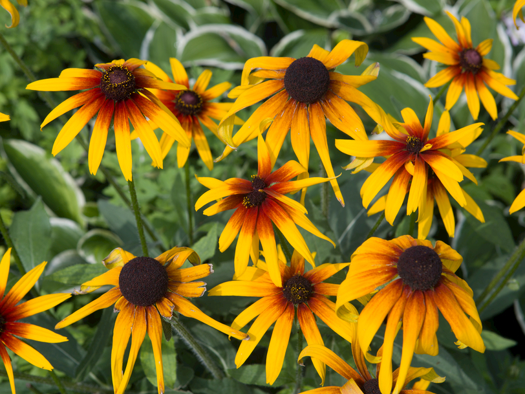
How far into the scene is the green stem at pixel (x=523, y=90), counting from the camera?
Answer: 10.6 inches
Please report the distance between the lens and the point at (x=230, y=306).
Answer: 11.2 inches
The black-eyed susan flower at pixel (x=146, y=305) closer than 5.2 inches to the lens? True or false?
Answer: False
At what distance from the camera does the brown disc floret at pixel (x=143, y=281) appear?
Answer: 8.6 inches
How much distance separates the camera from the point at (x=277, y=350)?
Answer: 8.7 inches
